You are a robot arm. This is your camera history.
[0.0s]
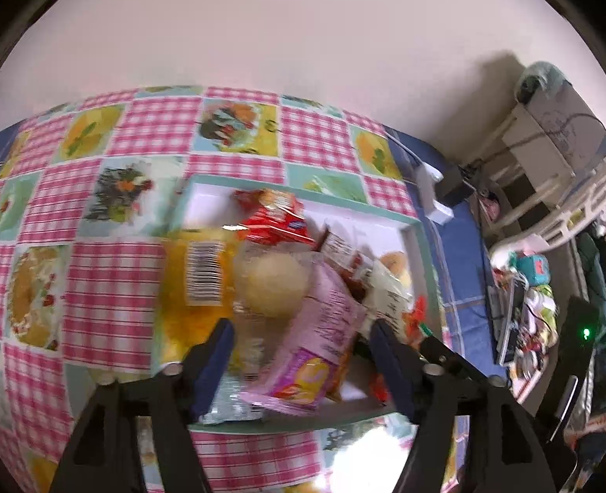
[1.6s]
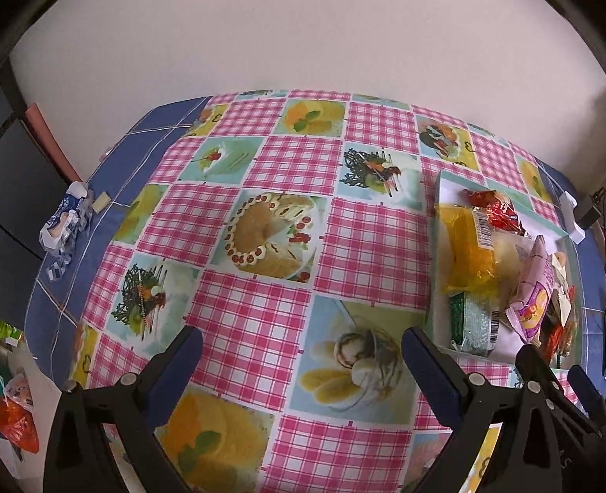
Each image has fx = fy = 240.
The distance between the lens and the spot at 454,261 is 19.5 centimetres.
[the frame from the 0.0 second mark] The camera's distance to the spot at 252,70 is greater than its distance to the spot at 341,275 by 8.9 centimetres.
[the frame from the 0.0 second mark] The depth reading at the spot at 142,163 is 22.8 centimetres.
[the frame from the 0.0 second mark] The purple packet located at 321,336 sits 13.5 centimetres from the camera.
